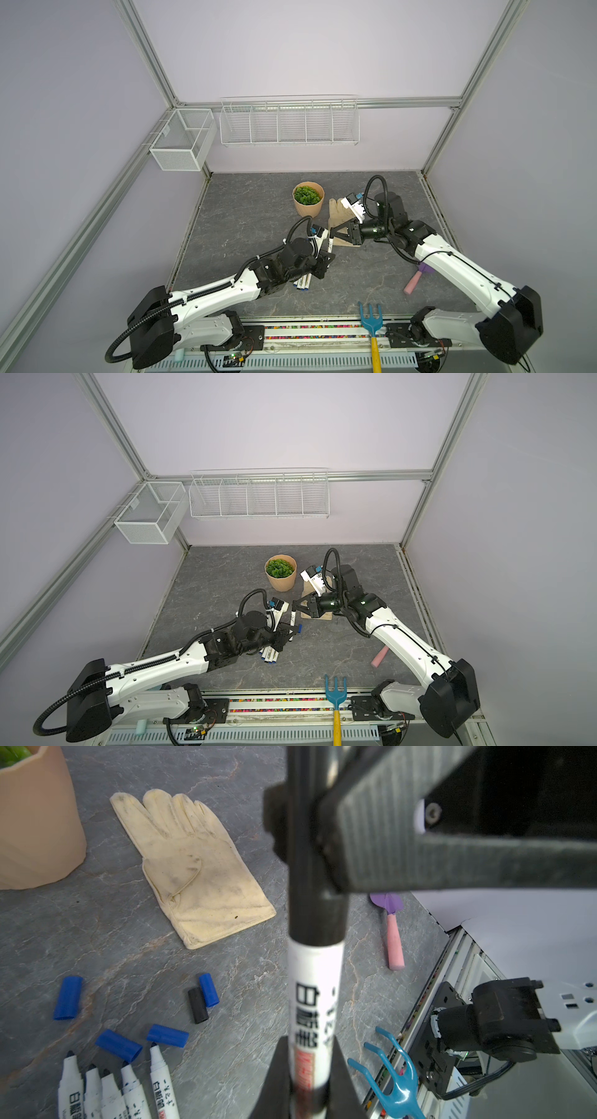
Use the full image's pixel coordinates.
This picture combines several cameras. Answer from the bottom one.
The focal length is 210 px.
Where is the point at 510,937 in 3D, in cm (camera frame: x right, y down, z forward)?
(51.0, 2.0, 51.6)

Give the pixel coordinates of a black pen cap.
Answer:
(315, 875)

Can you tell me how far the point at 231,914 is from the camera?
29.3 cm

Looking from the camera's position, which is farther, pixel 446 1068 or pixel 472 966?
pixel 472 966

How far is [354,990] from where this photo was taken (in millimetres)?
330

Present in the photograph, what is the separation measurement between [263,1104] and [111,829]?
0.369 metres

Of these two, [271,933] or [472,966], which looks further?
[472,966]

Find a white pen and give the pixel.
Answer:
(315, 998)

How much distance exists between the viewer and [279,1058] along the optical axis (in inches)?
3.11

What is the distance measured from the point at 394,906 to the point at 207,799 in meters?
0.398

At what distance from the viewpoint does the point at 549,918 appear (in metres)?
0.462

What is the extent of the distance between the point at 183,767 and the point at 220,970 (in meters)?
0.370

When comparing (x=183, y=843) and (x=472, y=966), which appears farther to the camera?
(x=472, y=966)

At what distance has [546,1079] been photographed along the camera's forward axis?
42.8cm

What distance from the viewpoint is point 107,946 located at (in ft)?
0.729

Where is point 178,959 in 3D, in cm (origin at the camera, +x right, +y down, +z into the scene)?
(-14.6, 3.2, 24.5)

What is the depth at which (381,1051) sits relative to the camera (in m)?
0.276

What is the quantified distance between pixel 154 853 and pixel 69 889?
0.094m

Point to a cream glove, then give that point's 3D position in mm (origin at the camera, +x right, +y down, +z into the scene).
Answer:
(193, 869), at (-152, -79, 294)

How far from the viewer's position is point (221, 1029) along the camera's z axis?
233mm
